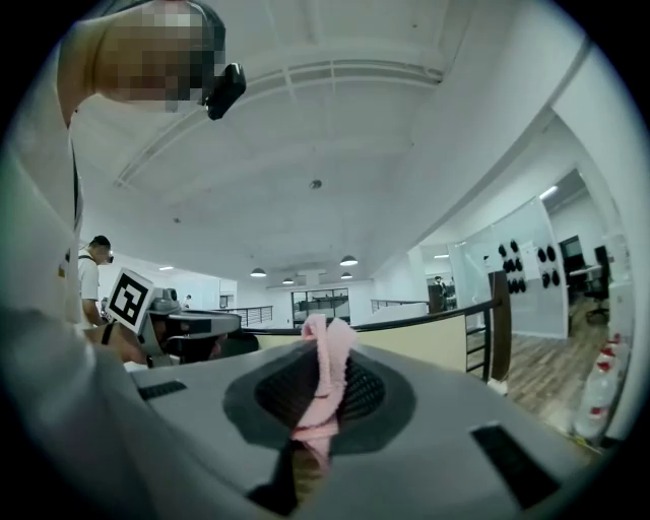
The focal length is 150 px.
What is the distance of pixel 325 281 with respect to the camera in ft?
24.072

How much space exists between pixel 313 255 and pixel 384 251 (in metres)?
2.910

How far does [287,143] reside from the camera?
207.9cm

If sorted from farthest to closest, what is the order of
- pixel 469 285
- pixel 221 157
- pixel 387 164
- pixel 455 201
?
pixel 469 285 > pixel 387 164 > pixel 221 157 > pixel 455 201

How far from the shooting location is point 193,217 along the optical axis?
120.21 inches

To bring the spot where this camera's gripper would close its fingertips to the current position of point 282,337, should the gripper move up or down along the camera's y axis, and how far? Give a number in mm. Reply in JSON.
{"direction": "down", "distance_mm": 513}

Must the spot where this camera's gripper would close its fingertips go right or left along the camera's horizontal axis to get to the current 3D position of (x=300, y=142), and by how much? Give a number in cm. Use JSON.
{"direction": "left", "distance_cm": 42.9}

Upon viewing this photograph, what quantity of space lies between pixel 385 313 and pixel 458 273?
8.812 feet

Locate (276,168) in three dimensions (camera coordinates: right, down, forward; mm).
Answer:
(-931, -1749, 2502)

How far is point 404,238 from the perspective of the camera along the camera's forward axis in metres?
3.106

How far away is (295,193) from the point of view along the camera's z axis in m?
3.202

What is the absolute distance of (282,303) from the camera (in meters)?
7.059

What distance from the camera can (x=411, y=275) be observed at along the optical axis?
348.9 cm

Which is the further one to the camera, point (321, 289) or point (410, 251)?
point (321, 289)

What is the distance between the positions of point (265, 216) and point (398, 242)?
3434mm

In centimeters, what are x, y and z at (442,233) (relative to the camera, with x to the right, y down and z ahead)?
(301.0, -77.2, 342.9)

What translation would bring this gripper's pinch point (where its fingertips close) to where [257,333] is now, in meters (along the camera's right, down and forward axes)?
(-0.542, 0.508, 0.980)

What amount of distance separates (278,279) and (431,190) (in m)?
6.825

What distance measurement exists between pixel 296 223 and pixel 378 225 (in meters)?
2.579

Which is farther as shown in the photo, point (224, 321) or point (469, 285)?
point (469, 285)

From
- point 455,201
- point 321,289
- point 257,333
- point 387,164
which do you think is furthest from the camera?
point 321,289

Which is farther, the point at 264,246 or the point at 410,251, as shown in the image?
the point at 264,246

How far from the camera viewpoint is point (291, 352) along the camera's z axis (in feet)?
0.280

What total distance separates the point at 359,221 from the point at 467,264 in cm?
325.6

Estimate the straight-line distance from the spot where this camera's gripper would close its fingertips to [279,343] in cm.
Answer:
115.4

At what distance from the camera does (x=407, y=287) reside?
380.1cm

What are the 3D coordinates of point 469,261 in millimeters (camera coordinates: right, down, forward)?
(3631, -27, 3078)
